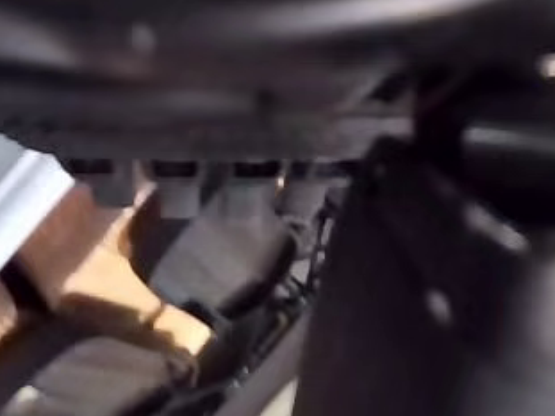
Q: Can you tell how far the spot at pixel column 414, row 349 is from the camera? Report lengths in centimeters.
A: 5.1 cm.
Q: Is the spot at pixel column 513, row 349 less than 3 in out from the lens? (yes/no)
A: Yes.
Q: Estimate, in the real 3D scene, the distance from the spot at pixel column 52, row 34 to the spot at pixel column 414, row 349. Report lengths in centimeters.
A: 4.5 cm.
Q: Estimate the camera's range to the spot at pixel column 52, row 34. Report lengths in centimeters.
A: 5.0 cm.
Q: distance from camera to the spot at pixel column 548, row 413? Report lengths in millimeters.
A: 46 mm.
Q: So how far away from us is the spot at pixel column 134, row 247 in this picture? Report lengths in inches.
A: 16.0 in.
